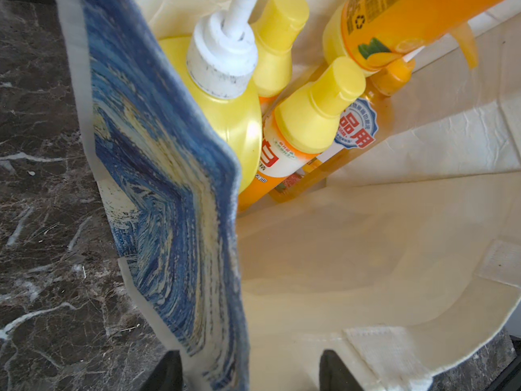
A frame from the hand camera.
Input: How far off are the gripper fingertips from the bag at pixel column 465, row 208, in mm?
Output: It measures 271 mm.
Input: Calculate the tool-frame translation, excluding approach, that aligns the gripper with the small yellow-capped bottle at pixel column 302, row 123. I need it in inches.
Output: Move the gripper 1.5 in right and 2.1 in up.
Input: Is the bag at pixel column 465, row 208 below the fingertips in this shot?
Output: No.
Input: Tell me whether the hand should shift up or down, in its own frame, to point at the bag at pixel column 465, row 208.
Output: In the gripper's own frame, pointing straight at the bag at pixel column 465, row 208 requires the gripper to move down.
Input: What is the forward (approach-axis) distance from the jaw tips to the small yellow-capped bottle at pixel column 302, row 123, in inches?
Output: 5.5 in or so.
